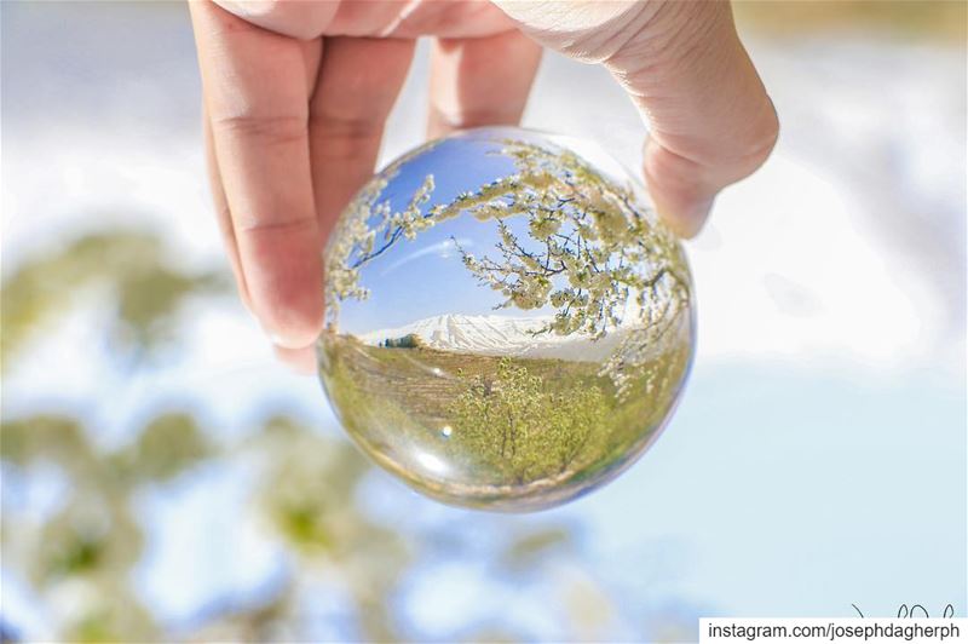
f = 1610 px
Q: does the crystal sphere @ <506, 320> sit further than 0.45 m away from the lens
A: No
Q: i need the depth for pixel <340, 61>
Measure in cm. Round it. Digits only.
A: 44
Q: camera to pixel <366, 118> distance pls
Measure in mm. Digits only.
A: 452
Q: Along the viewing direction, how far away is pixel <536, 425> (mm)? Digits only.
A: 333
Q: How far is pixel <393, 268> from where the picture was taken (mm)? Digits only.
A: 335
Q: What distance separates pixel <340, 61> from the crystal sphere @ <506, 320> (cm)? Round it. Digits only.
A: 14
